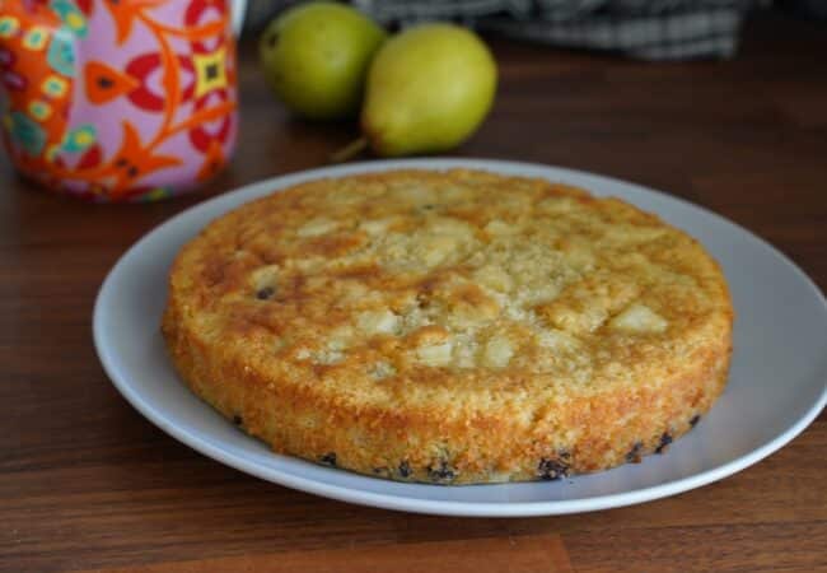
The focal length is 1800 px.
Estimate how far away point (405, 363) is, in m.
0.659
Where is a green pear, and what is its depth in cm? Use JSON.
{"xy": [428, 91], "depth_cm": 90.7}
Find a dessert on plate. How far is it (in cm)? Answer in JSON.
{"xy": [452, 326], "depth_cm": 68.1}
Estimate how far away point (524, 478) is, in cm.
64.7
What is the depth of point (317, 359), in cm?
66.3
